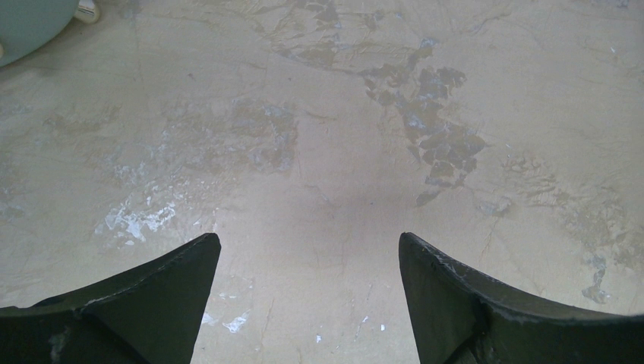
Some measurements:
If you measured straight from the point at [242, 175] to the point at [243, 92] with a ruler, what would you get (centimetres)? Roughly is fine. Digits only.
9

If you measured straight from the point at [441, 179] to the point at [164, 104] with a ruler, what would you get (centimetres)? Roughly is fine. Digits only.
32

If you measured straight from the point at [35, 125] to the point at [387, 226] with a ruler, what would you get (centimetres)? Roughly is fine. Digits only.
38

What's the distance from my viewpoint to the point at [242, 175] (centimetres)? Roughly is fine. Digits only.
35

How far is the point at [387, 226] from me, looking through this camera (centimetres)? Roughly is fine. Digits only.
37

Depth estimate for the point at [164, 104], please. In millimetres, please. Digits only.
348

